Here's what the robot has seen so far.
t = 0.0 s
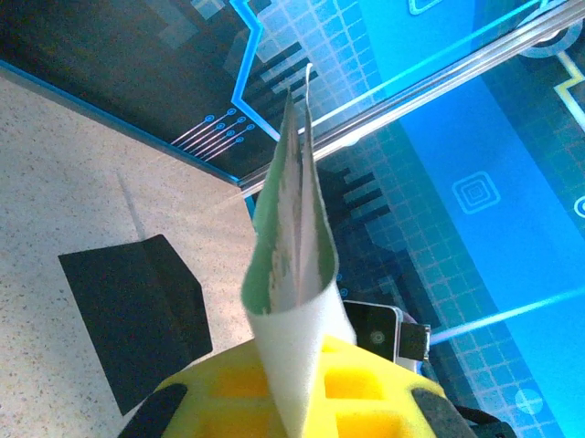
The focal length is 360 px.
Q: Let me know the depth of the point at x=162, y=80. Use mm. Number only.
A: 543
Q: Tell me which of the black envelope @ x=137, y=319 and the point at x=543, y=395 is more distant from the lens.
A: point at x=543, y=395
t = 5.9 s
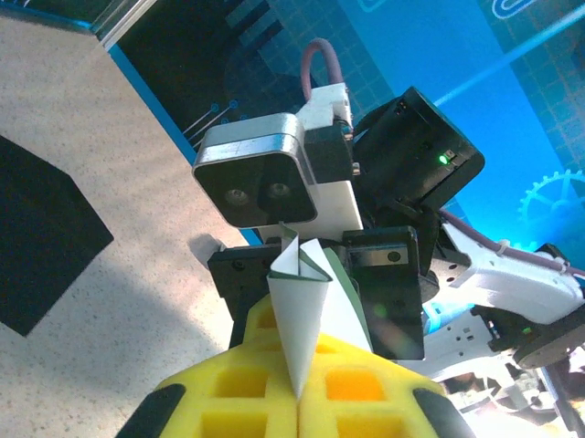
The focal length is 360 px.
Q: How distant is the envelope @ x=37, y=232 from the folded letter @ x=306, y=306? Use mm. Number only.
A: 423
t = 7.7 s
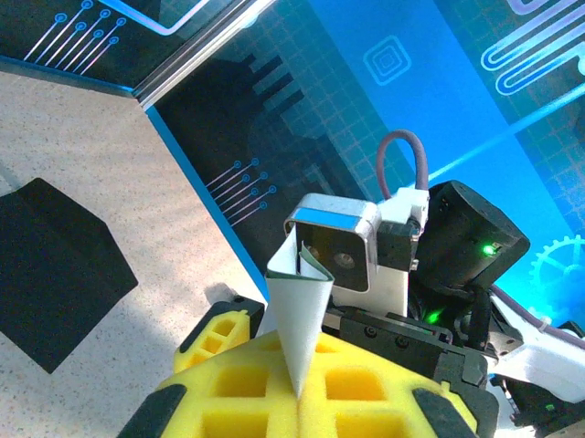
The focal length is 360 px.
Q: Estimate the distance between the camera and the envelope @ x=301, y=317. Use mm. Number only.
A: 64
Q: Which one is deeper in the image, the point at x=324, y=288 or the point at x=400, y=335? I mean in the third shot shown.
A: point at x=400, y=335
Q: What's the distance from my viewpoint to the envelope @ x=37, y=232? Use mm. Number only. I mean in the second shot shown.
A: 382
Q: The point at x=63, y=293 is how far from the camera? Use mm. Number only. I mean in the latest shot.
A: 394
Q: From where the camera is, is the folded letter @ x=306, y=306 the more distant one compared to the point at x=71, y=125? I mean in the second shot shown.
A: nope
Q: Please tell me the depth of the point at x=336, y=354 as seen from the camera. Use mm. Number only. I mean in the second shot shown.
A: 76
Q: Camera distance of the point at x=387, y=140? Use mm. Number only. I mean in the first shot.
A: 835
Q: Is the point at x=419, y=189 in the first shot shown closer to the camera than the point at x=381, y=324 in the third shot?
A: nope
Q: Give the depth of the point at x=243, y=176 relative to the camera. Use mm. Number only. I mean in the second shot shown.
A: 132
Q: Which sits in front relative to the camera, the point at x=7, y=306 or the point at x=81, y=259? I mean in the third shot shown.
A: point at x=7, y=306
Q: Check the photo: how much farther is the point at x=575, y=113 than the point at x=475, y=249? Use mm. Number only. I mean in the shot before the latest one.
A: 319
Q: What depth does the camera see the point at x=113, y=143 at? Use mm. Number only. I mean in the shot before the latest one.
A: 563
